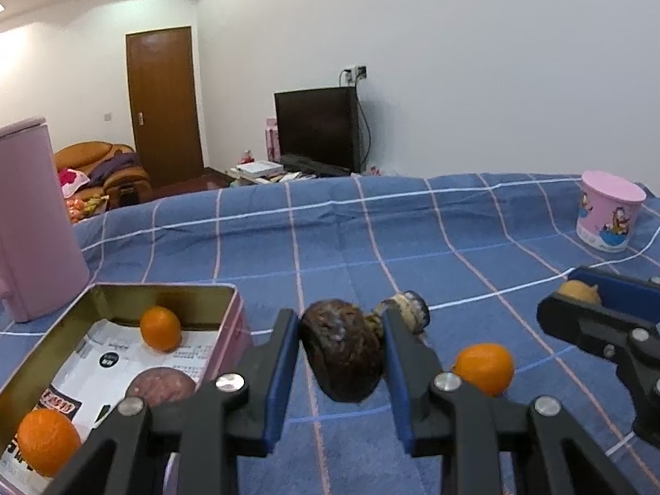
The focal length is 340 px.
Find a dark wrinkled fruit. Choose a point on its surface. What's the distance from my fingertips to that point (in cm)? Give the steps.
Where the fingertips would meet: at (338, 322), depth ~ 13.1 cm
Dark wrinkled fruit: at (343, 353), depth ~ 9.7 cm
Ahead = object depth - fingertip depth = 9.7 - 13.1 = -3.4 cm
Right of the fingertips ~ 0.2 cm
Down from the fingertips ~ 0.1 cm
Straight-line distance = sqrt(ahead**2 + right**2 + down**2) = sqrt((-3.4)**2 + 0.2**2 + 0.1**2) = 3.4 cm
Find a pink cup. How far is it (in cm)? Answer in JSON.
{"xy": [612, 203], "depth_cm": 31.4}
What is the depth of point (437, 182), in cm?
42.7
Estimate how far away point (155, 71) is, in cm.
341.1
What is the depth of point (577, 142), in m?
0.869
